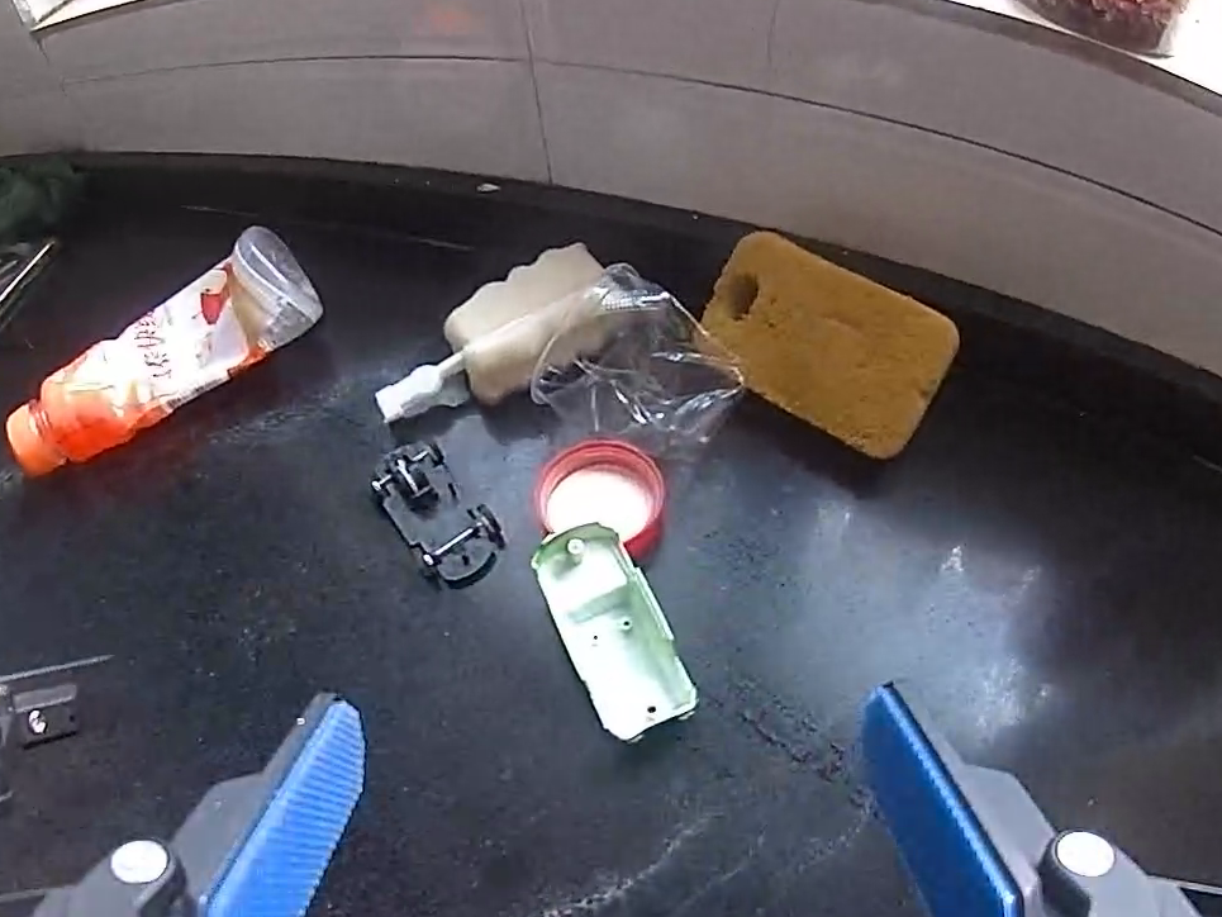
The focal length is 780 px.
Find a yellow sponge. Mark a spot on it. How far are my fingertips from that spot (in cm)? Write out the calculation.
Where the fingertips would meet: pixel (624, 716), depth: about 12.9 cm
Yellow sponge: pixel (826, 343), depth: about 31.0 cm
Ahead = object depth - fingertip depth = 31.0 - 12.9 = 18.1 cm
Right of the fingertips: about 8.5 cm
Down from the fingertips: about -10.2 cm
Distance = sqrt(ahead^2 + right^2 + down^2) = sqrt(18.1^2 + 8.5^2 + (-10.2)^2) = 22.4 cm
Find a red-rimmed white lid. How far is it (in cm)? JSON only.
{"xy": [600, 480], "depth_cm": 32.4}
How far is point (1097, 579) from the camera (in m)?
0.287
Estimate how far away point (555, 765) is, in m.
0.270
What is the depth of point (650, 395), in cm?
31.7
